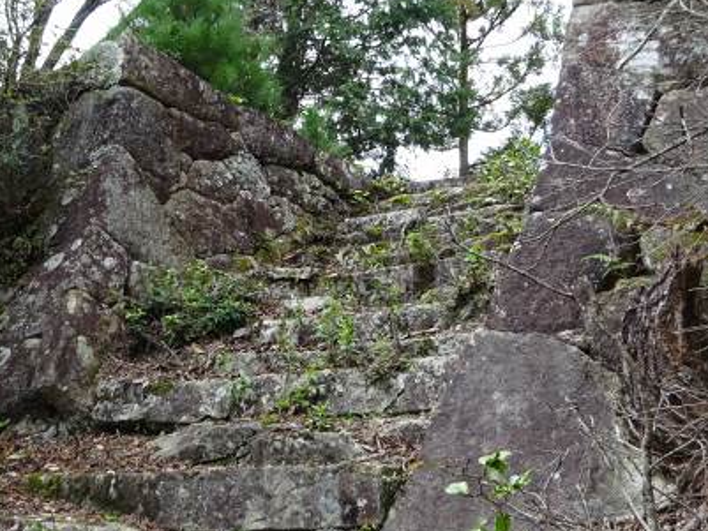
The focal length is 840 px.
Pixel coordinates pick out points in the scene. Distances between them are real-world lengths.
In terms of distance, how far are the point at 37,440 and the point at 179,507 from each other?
45.0 inches

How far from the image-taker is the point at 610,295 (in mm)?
2703

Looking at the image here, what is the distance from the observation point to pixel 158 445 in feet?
10.8

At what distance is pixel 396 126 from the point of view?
11.1 m

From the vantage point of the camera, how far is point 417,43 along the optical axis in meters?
11.8

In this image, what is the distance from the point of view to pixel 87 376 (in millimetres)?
3822

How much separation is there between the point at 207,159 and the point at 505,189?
5.90ft

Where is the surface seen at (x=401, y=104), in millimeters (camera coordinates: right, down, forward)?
(614, -2114, 11201)

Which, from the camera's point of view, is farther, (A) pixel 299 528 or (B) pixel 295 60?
(B) pixel 295 60

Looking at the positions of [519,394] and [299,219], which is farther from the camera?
[299,219]

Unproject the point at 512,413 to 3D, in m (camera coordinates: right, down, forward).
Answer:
(0.47, 0.44, 2.52)

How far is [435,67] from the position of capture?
461 inches

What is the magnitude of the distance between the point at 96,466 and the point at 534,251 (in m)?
1.88

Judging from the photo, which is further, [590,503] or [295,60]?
[295,60]

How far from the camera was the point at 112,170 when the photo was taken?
4.38 meters

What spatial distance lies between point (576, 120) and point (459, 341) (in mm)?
970

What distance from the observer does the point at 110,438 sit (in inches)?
139

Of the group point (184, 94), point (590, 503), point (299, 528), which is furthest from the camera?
point (184, 94)

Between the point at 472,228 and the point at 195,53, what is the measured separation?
241cm

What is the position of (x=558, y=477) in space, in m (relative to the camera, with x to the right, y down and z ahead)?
(0.56, 0.58, 2.32)

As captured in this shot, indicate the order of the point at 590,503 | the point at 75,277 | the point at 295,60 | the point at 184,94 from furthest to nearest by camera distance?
the point at 295,60 → the point at 184,94 → the point at 75,277 → the point at 590,503

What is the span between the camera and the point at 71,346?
386 cm

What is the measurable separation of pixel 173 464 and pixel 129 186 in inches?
74.2
